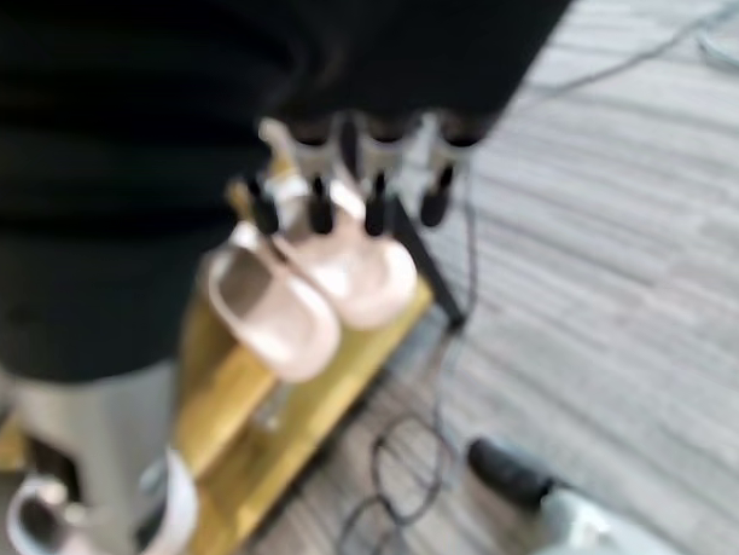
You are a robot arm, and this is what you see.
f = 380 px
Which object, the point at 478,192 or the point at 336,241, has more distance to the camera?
The point at 478,192.
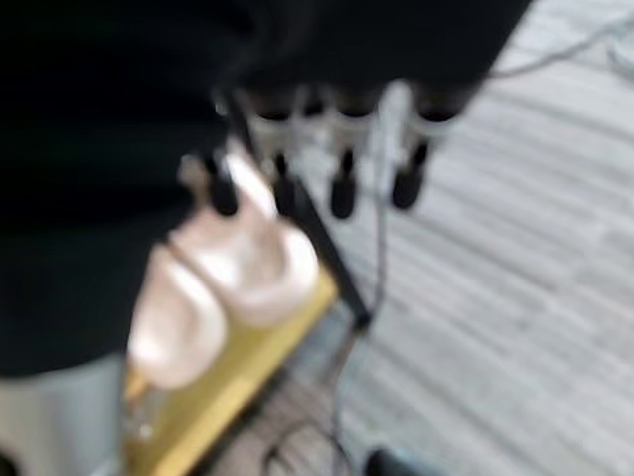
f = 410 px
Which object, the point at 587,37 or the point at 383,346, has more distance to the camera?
The point at 587,37.
